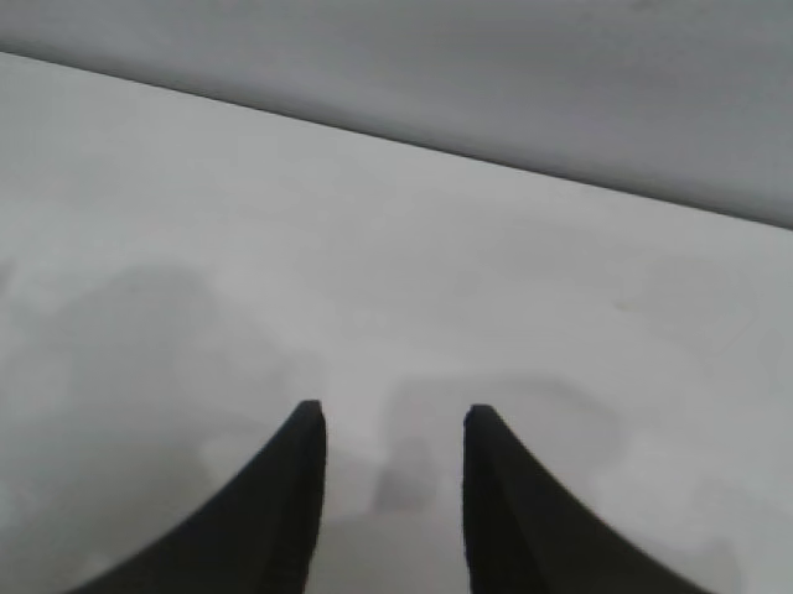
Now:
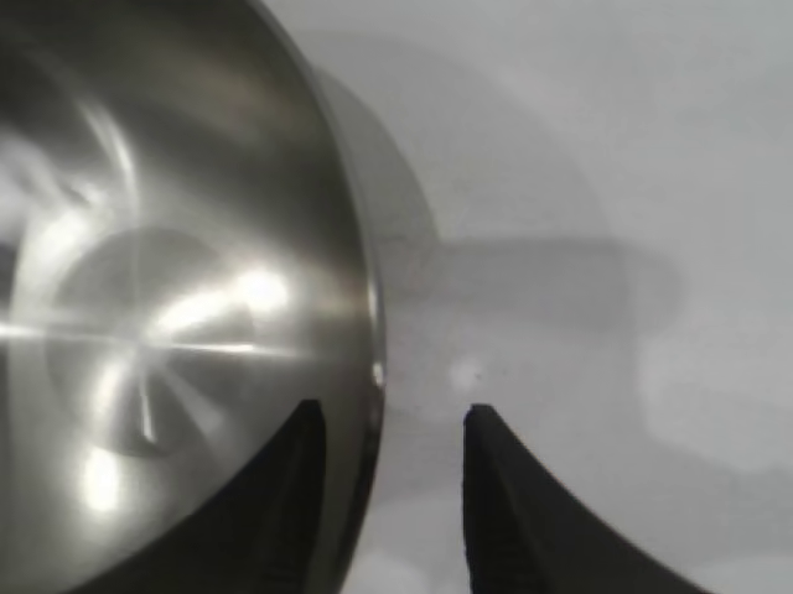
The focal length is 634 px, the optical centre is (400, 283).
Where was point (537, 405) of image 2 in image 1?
out of view
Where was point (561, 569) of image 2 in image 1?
on the gripper
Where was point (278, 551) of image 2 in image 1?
on the gripper
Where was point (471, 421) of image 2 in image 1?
on the gripper
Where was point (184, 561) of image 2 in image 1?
on the gripper
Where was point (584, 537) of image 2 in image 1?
on the gripper
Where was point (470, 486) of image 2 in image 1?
on the gripper
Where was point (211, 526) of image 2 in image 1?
on the gripper
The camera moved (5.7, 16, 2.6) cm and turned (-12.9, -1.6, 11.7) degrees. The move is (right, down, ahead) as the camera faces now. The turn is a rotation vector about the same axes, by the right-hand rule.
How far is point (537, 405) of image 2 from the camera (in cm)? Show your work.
Match in image 1: out of view, so can't triangulate
Depth ≈ 19.9 cm
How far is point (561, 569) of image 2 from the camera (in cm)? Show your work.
Match in image 1: it moves with the camera, so can't triangulate
Depth ≈ 7.1 cm
